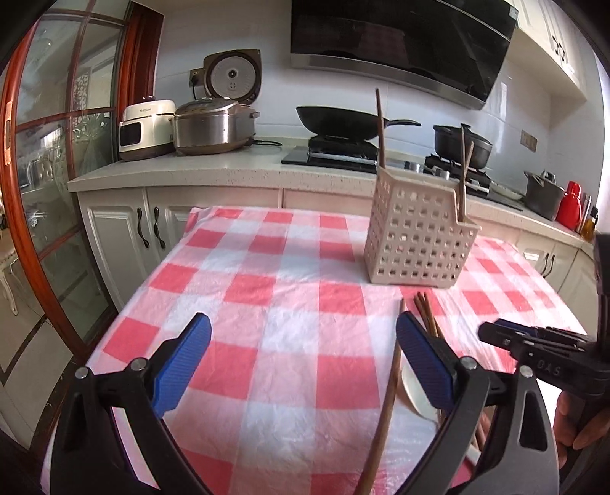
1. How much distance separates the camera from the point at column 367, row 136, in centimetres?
It's 64.8 cm away.
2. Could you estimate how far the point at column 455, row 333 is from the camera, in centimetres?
Somewhere near 23.2 cm.
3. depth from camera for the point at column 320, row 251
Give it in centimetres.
Around 38.2 cm.
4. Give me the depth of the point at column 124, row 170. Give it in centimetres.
That's 52.8 cm.
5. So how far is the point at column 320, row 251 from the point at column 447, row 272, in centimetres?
That's roughly 20.1 cm.
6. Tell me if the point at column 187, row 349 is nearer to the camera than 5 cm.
nope
